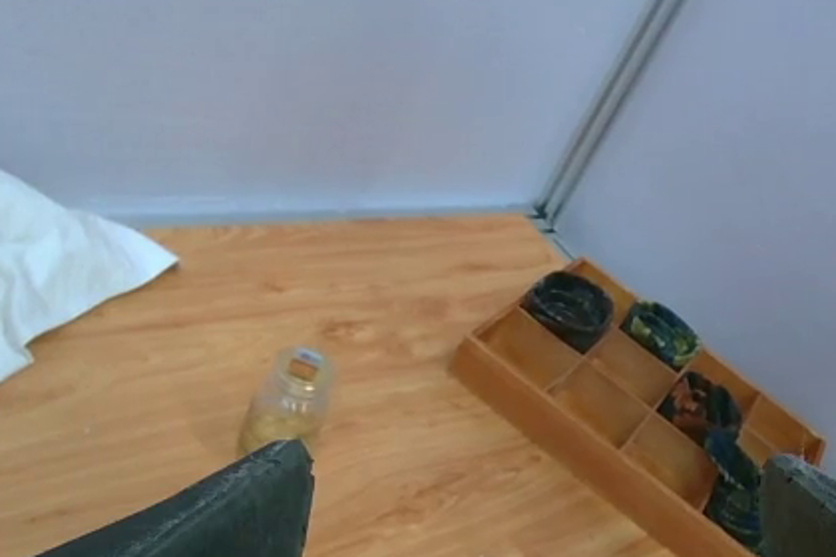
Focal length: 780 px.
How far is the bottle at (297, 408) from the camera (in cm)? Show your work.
Actual size ~ 4.7 cm
Endpoints: (255, 394), (323, 417)
Apparent size = sqrt((323 - 255)**2 + (417 - 394)**2) = 72 px
Depth = focal length * actual size / apparent size = 780 * 4.7 / 72 = 50.9 cm
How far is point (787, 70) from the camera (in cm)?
84.9
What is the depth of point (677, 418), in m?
0.743
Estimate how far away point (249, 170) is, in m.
0.743
